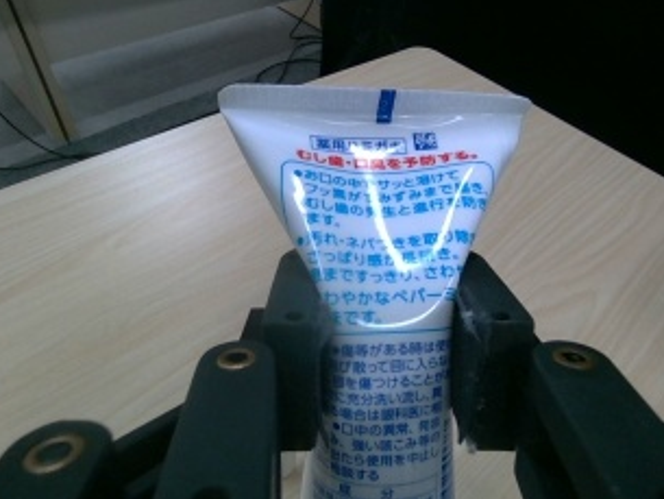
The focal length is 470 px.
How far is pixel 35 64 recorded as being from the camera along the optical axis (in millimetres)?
1288

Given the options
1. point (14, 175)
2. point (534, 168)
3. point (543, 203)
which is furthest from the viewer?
point (14, 175)

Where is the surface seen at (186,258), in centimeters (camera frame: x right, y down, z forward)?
(-10.8, 0.6, 35.0)

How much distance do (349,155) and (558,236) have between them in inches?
14.19

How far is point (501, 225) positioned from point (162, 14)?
146.2 cm

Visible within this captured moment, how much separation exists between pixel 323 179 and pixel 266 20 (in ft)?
7.343

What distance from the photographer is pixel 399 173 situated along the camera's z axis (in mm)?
87

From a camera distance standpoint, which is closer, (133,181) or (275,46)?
(133,181)

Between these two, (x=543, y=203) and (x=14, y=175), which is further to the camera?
(x=14, y=175)

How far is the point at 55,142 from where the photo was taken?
57.53 inches

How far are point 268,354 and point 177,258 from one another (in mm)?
297

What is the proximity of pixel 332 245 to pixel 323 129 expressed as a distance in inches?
0.86

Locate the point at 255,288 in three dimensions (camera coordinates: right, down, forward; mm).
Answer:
(-54, 28, 336)

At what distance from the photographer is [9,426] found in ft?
0.860

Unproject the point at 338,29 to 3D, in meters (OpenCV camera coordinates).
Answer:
(0.022, -0.739, 1.589)

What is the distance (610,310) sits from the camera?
13.71 inches

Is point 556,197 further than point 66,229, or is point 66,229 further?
point 556,197

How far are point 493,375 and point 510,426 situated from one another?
0.010 m

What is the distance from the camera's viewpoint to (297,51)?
6.385ft

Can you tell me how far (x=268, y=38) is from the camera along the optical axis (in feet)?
6.507

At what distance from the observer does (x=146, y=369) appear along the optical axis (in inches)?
11.43

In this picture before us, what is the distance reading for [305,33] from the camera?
79.57 inches

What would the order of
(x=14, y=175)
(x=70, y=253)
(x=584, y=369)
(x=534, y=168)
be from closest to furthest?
(x=584, y=369) → (x=70, y=253) → (x=534, y=168) → (x=14, y=175)
